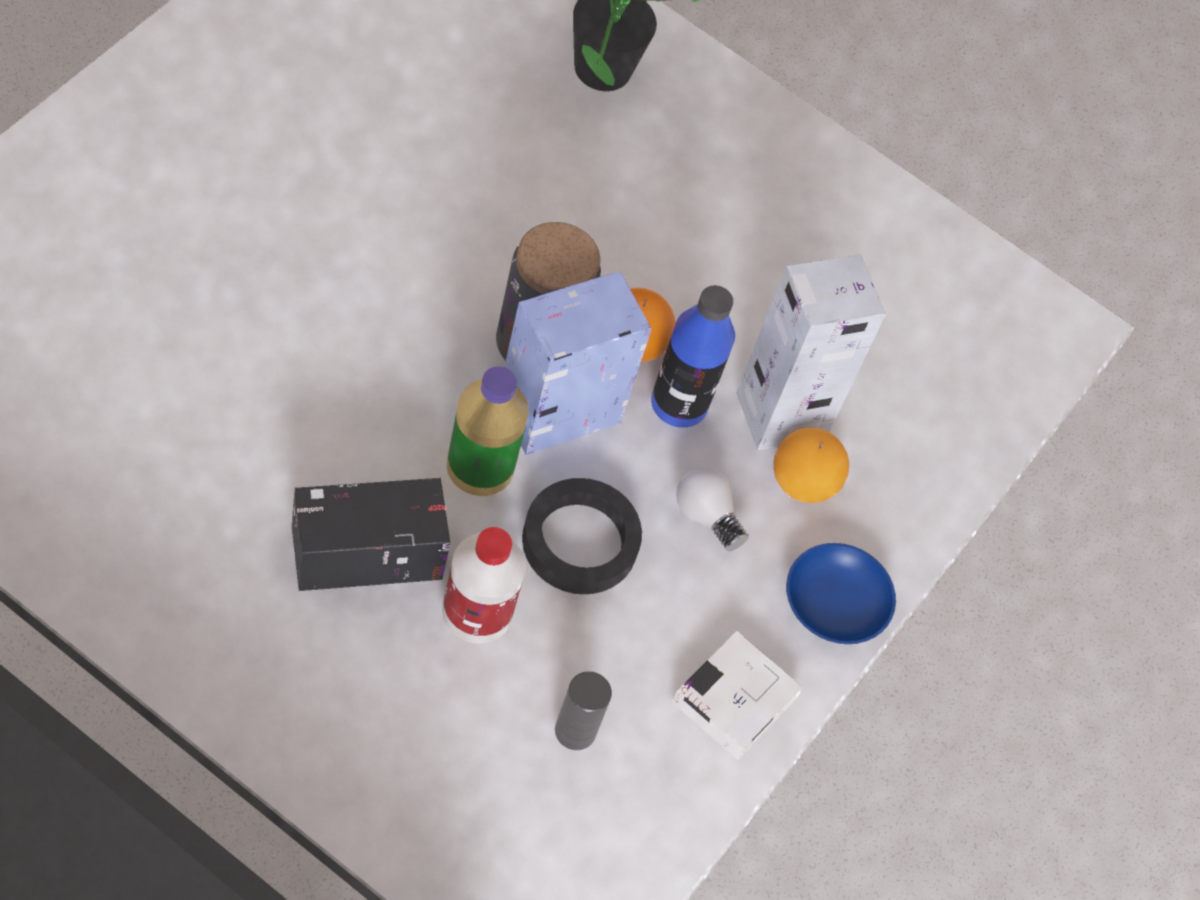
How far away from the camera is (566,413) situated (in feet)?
6.72

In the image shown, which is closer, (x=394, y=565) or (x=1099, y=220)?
(x=394, y=565)

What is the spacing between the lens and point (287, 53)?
89.66 inches

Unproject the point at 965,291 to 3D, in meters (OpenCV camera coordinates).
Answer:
(0.366, -0.159, 2.261)

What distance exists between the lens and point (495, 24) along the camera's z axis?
233.9 cm

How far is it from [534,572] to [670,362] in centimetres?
22.8

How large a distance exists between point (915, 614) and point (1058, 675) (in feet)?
0.69

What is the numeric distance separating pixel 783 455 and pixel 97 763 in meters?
0.71

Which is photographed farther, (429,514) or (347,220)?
(347,220)

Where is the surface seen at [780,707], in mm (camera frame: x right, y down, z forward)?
(157, 225, 1970)

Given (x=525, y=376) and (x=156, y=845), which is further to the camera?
(x=525, y=376)

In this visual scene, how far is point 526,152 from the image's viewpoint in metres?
2.26

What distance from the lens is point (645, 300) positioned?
2.10 m

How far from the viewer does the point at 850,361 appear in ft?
6.64

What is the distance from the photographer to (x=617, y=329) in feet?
6.47

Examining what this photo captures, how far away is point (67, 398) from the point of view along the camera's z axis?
204.2 cm

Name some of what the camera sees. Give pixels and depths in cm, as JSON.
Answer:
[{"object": "box", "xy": [737, 694], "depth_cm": 197.0}]

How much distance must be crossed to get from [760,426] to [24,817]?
74.4cm
